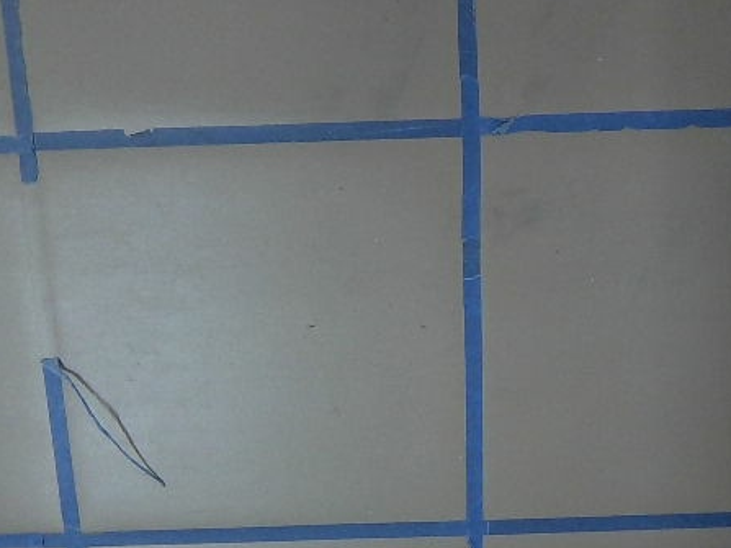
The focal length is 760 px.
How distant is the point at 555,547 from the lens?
459mm

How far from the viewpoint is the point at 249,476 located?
1.517ft

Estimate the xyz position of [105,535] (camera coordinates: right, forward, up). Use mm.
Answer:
(-160, 474, -161)

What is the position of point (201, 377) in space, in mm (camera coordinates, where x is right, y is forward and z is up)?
(-96, 454, -61)

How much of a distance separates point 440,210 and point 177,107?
0.155 meters

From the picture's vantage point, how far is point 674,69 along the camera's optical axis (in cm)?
40.9

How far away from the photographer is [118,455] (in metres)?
0.465

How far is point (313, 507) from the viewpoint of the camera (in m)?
0.464

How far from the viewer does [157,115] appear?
430mm

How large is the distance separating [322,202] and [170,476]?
0.191 meters

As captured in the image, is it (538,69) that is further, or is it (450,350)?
(450,350)

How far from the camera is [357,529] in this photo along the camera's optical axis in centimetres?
46.4

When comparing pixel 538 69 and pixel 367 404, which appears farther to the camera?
pixel 367 404

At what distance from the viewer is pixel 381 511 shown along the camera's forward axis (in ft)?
1.514

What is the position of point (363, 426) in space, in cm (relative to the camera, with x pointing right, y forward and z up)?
(-0.1, 45.3, -9.1)

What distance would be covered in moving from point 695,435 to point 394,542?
19.4cm

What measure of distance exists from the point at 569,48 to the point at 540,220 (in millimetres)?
94

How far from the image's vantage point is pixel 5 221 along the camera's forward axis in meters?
0.445

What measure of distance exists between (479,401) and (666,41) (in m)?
0.227
